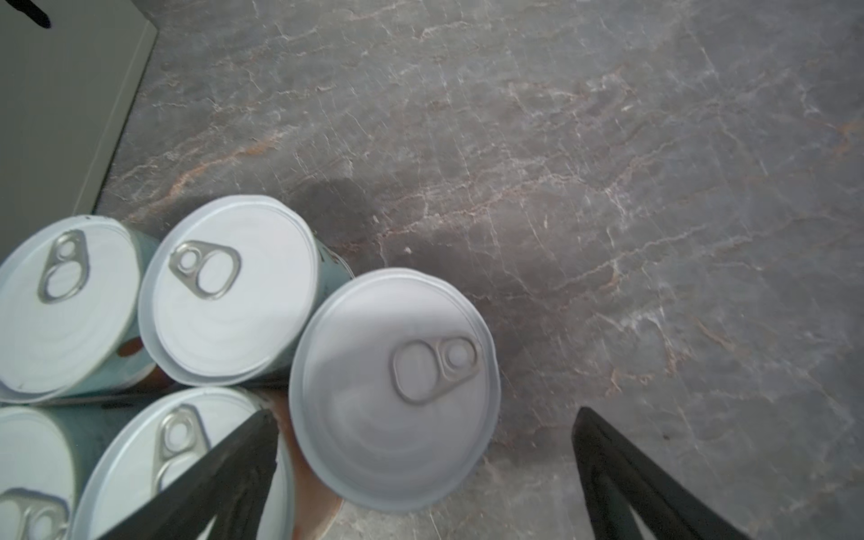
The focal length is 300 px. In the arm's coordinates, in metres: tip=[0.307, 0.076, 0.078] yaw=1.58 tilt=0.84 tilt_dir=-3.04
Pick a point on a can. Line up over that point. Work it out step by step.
Can: pixel (394, 385)
Spot straight below the gripper: (423, 426)
Offset right in the image ~ -0.010 m
Offset up in the image ~ 0.012 m
Image right, in the arm's axes = (cos(yaw), sin(yaw)) = (cos(1.58), sin(1.58)) = (-0.009, 1.000)
Image up, in the arm's axes = (-sin(yaw), cos(yaw)) = (-1.000, -0.009)
Move = offset right * image right + offset up * image up = -0.010 * (-0.009, 1.000) + 0.012 * (-1.000, -0.009) = (-0.012, -0.010) m
Goal = tip + move = (0.307, 0.076) + (-0.012, -0.010) = (0.295, 0.066) m
Length of the move = sqrt((-0.012)**2 + (-0.010)**2) = 0.016 m
Lined up to begin with (within 0.02 m)? 0.016 < 0.02, so yes
